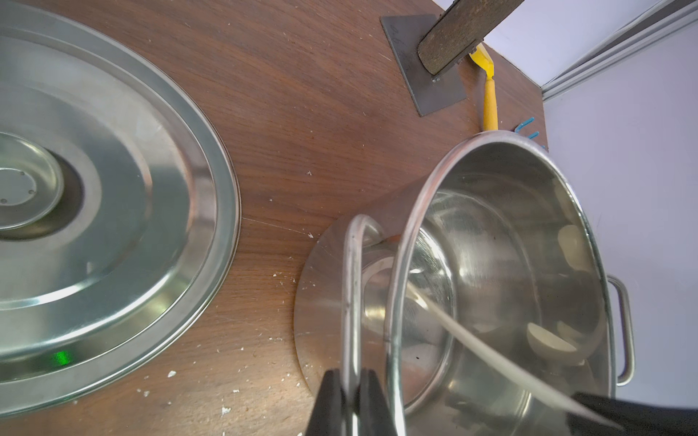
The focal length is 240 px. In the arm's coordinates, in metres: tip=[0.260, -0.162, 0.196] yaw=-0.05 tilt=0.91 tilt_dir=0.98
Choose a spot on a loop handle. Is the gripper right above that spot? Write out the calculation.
Loop handle: pixel (353, 287)
Going straight down, the gripper lands at: (250, 328)
Offset right in the image ≈ -0.004 m
Offset up in the image ≈ 0.028 m
Image right, in the arm's axes = (cos(yaw), sin(yaw)) = (cos(-0.05), sin(-0.05)) = (0.999, -0.050)
Image up, in the arm's axes = (-sin(yaw), cos(yaw)) = (0.050, 0.999)
Move = offset right × image right + offset up × image up = -0.004 × (0.999, -0.050) + 0.028 × (0.050, 0.999) = (-0.003, 0.028) m
Target = tip + move = (0.260, -0.162) + (-0.003, 0.028) = (0.257, -0.134) m
Length of the move = √((-0.003)² + 0.028²) = 0.028 m
Lined up (within 0.02 m)? 0.028 ≥ 0.02, so no
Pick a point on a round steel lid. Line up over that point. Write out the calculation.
Round steel lid: pixel (113, 208)
Going straight down, the gripper lands at: (250, 328)
Offset right in the image ≈ -0.113 m
Offset up in the image ≈ 0.089 m
Image right, in the arm's axes = (cos(yaw), sin(yaw)) = (cos(-0.05), sin(-0.05)) = (0.999, -0.050)
Image up, in the arm's axes = (-sin(yaw), cos(yaw)) = (0.050, 0.999)
Move = offset right × image right + offset up × image up = -0.113 × (0.999, -0.050) + 0.089 × (0.050, 0.999) = (-0.108, 0.095) m
Target = tip + move = (0.260, -0.162) + (-0.108, 0.095) = (0.152, -0.067) m
Length of the move = √((-0.108)² + 0.095²) = 0.144 m
Lined up before moving (within 0.02 m)? 0.144 ≥ 0.02, so no
